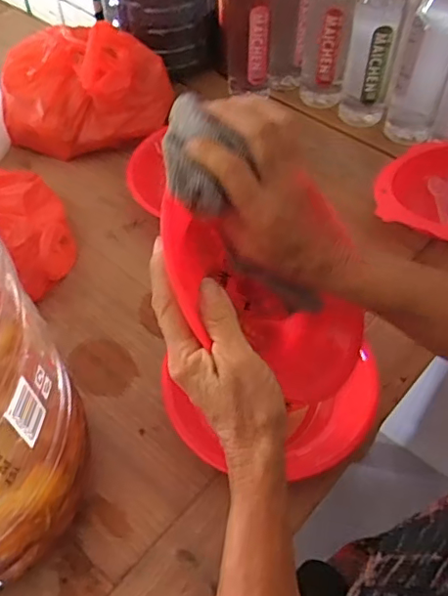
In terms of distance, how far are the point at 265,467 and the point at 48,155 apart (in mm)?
568

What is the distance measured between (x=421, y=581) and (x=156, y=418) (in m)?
0.272

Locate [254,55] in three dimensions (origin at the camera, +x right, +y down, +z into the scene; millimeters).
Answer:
(41, -321, 759)

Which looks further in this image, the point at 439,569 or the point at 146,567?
the point at 146,567

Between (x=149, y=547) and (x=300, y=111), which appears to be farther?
(x=300, y=111)

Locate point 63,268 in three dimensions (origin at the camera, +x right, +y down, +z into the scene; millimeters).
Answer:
(-178, -33, 632)

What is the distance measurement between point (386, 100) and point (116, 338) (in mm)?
498

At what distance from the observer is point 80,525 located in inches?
19.30

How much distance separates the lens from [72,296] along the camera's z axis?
2.032 feet

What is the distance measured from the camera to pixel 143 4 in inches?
29.54

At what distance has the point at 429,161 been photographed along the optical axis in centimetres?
69.5

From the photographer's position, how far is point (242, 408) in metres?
0.331

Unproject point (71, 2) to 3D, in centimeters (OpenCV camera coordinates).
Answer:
(-23.2, -45.1, 87.1)

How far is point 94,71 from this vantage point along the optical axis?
0.703 metres

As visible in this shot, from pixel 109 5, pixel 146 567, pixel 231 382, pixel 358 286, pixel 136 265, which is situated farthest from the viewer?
pixel 109 5

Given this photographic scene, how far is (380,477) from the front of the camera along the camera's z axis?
52.93 inches

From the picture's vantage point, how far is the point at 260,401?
33.1cm

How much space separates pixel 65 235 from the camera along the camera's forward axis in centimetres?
64.2

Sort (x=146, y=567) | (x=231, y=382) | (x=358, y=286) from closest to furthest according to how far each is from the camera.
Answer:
(x=231, y=382) < (x=358, y=286) < (x=146, y=567)

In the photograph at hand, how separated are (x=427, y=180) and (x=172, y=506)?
48.2 centimetres

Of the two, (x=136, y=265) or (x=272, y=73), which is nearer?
(x=136, y=265)

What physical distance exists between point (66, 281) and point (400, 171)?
16.36 inches

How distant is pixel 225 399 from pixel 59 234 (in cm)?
37.7
